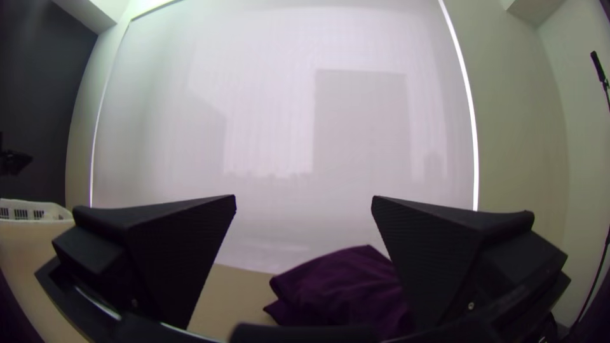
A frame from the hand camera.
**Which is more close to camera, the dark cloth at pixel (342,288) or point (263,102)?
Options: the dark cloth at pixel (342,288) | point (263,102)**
the dark cloth at pixel (342,288)

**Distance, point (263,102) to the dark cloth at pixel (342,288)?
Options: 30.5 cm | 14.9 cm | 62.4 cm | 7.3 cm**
62.4 cm

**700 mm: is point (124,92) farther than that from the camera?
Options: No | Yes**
Yes

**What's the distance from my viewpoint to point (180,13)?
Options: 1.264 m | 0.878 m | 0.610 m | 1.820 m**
0.878 m

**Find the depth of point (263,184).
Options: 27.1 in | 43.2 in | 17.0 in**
27.1 in

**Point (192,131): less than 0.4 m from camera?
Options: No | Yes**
No

